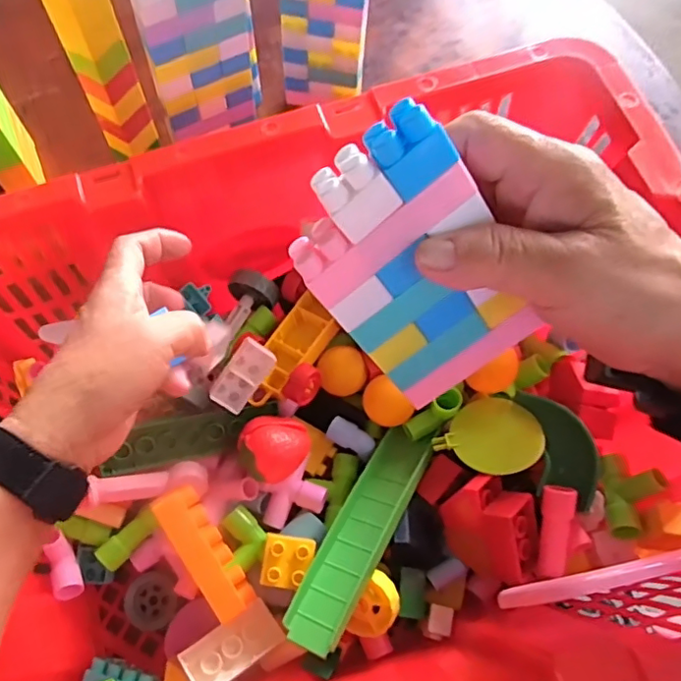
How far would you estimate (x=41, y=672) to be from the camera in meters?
0.32

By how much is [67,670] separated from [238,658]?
11.3cm

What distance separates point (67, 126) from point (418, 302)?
19.49 inches

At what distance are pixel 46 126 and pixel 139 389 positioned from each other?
0.44 m

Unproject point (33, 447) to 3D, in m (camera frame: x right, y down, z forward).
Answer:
(-0.130, 0.046, 0.224)

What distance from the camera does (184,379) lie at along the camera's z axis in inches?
12.49

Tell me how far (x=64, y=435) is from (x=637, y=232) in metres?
0.23

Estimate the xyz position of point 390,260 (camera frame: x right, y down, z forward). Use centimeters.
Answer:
(1.8, -2.9, 23.0)

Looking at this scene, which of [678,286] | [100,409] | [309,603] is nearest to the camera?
[678,286]

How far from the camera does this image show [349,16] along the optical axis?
49.9cm

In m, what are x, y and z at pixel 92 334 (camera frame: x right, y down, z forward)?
(-0.115, -0.001, 0.254)

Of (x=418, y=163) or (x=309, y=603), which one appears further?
(x=309, y=603)

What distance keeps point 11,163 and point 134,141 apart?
0.10 m

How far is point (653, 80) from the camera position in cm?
59.7

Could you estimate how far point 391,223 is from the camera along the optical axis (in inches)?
8.75

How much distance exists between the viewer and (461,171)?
21.7cm

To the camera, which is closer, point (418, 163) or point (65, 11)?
point (418, 163)

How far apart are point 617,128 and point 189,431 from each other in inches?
12.83

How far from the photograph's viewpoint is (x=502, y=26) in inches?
24.63

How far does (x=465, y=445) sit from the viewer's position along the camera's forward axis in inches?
14.84

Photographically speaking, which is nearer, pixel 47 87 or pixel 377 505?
pixel 377 505

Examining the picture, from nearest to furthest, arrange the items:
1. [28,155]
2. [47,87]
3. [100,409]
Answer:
[100,409] < [28,155] < [47,87]

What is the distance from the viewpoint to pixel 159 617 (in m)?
0.37
